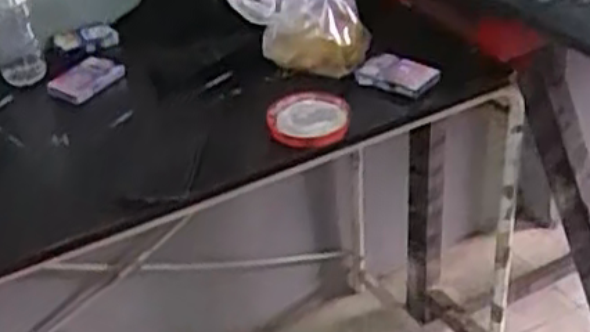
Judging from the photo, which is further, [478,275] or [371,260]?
[478,275]

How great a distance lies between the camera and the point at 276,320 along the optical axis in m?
2.107

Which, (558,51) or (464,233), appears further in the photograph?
(464,233)

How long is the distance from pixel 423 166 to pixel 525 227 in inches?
27.68

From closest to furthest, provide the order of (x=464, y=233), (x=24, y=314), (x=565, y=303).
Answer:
(x=24, y=314), (x=565, y=303), (x=464, y=233)

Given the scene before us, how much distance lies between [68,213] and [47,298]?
66.8 centimetres

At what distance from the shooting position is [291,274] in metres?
2.062

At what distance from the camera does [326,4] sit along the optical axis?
3.894 ft

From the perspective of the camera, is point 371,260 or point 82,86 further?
point 371,260

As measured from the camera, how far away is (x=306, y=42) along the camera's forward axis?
1.217 metres

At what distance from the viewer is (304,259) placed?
6.675 feet

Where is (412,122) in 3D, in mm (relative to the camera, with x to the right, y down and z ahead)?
(156, -59, 1225)

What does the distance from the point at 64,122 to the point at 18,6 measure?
17.8 cm

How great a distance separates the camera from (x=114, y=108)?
1.255 meters

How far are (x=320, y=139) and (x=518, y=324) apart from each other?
1.095 metres

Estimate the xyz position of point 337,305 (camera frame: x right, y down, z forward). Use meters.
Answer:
(0.096, 0.319, 2.097)

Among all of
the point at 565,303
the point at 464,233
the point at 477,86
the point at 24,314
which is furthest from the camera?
the point at 464,233

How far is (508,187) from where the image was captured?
139.6 centimetres

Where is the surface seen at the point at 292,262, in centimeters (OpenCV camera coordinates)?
(-0.6, 21.7, 205.3)

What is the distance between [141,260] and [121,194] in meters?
0.658

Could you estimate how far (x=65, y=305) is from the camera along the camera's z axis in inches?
70.59

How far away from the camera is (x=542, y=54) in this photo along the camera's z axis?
1.255 metres

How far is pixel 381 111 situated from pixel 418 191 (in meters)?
0.574
